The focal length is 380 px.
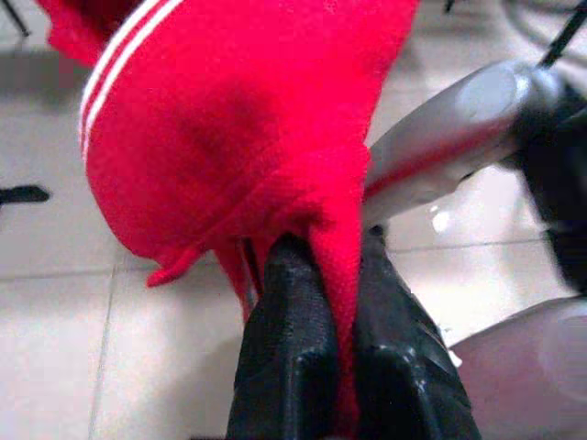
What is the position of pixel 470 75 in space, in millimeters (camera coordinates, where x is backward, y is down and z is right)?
(-354, -140, 167)

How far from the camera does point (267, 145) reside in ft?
0.244

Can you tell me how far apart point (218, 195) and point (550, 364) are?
0.923 feet

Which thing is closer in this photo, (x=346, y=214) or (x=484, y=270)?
(x=346, y=214)

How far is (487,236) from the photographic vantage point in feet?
3.096

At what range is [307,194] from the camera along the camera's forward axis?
0.067 metres

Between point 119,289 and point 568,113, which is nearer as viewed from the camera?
point 568,113

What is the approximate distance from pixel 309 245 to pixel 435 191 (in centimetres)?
37.0

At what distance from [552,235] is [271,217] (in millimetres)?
316

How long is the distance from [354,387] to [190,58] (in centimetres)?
7.3

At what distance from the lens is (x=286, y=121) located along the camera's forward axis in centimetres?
7.4

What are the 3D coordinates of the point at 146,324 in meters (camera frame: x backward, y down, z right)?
(-0.852, 0.237, -0.344)

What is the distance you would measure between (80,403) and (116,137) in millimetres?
881

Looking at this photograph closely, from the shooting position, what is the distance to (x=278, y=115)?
75 mm

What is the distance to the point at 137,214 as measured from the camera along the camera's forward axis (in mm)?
111

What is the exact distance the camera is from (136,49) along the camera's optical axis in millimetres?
90

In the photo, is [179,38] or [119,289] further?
[119,289]

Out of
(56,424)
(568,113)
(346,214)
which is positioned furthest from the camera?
(56,424)

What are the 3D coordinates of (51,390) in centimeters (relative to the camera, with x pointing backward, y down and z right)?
(-78.3, 35.7, -51.5)

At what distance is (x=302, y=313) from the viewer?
0.059 m

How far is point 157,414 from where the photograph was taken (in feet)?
2.507

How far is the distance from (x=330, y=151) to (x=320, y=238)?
0.056 feet

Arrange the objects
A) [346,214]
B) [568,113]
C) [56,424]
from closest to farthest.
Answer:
1. [346,214]
2. [568,113]
3. [56,424]
